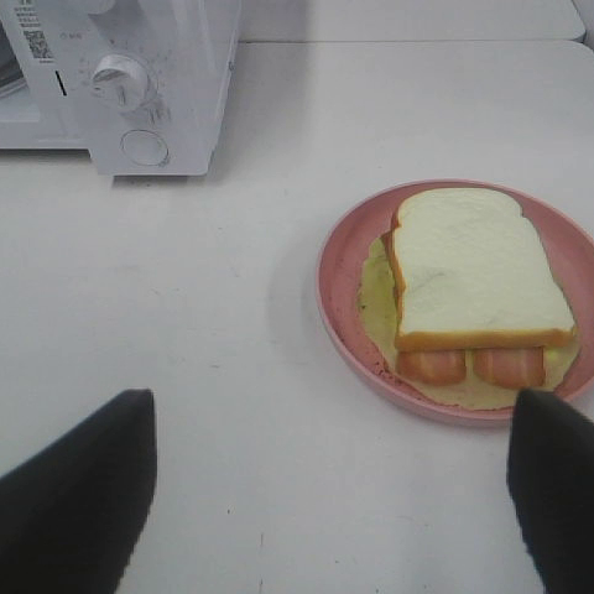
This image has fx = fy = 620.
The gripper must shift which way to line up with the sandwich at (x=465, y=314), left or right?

It's right for the sandwich at (x=465, y=314).

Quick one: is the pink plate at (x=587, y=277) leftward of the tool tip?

No.

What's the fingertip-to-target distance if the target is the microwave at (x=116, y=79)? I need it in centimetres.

About 38.6 cm from the microwave at (x=116, y=79).

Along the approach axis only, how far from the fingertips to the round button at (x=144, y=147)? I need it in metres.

Something like 0.404 m.

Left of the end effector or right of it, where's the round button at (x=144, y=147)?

I'd say left.

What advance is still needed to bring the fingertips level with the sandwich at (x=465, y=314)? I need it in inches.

That'd be 9.8 in.

